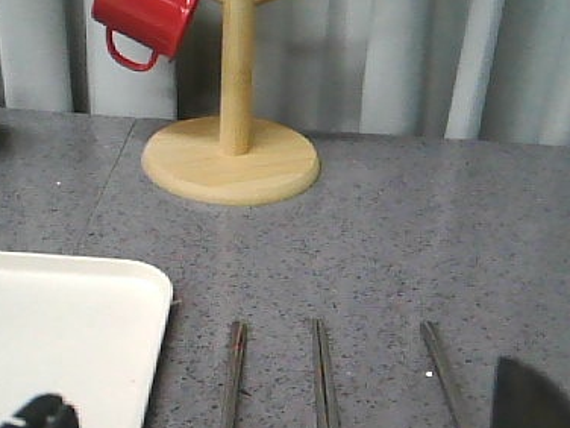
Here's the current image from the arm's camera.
- Depth estimate for the surface at (393, 261), please.
a. 12.9in b. 20.5in
- b
- The surface at (128, 395) closer than 20in to the lens?
a. Yes b. No
- a
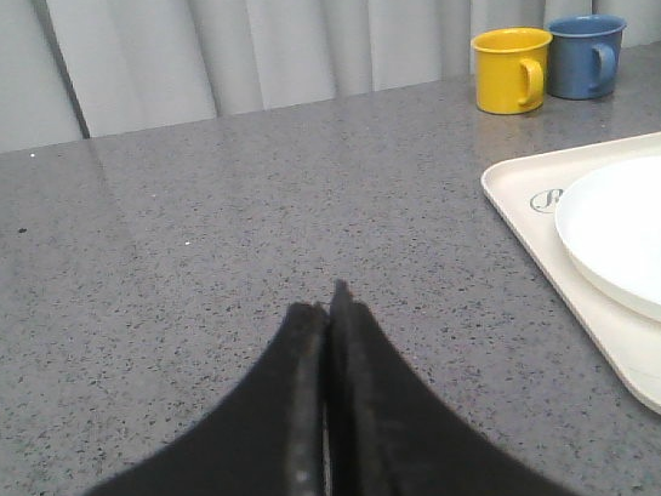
- Depth estimate for the surface at (355, 204), please.
a. 8.9in b. 19.2in
- b
- The surface at (570, 174) closer than 35in to the lens?
a. Yes b. No
- a
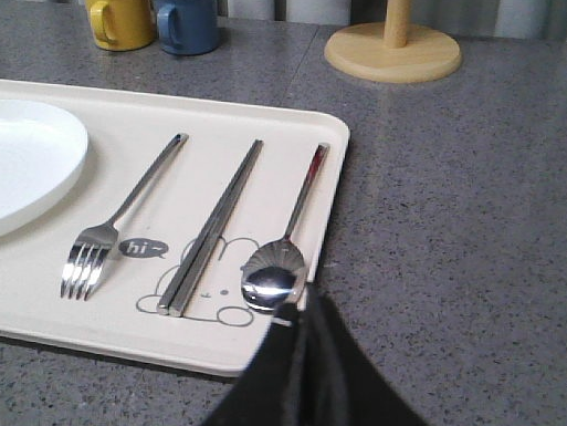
- Depth estimate for the surface at (505, 256), please.
a. 13.5in b. 29.6in
- a
- The surface at (307, 399) closer than 8in to the lens?
a. Yes b. No
- a
